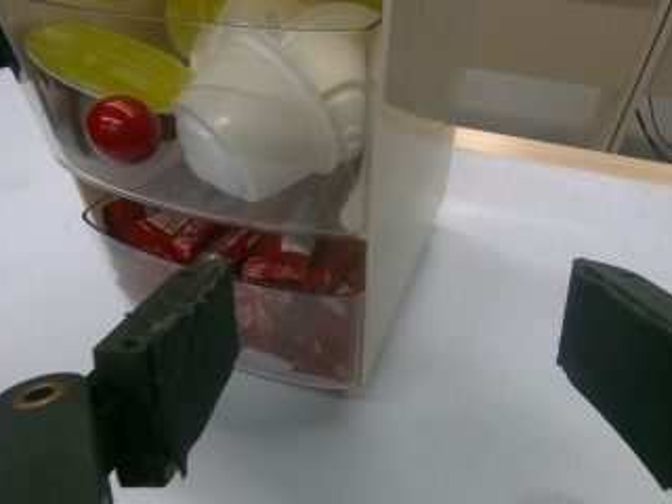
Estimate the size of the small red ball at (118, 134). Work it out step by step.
Actual size ≈ 1.6 cm
Endpoints: (100, 153), (146, 107)
Size in pixels = √((146 − 100)² + (153 − 107)²) = 65 px
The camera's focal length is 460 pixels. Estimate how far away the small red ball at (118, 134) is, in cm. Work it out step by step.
Distance = focal length × actual size ÷ size in pixels = 460 × 1.6 ÷ 65 = 11.3 cm
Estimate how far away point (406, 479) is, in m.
0.186
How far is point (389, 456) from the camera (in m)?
0.193
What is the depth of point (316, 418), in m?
0.205
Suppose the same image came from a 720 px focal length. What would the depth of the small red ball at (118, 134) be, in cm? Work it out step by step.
Distance = focal length × actual size ÷ size in pixels = 720 × 1.6 ÷ 65 = 17.7 cm
